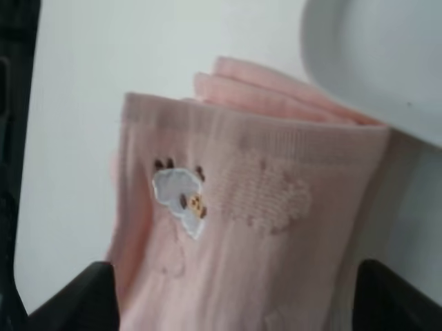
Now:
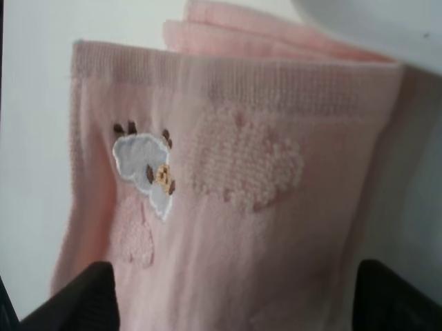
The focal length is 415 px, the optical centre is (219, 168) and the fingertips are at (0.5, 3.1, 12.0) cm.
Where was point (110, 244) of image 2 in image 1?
[146, 258]
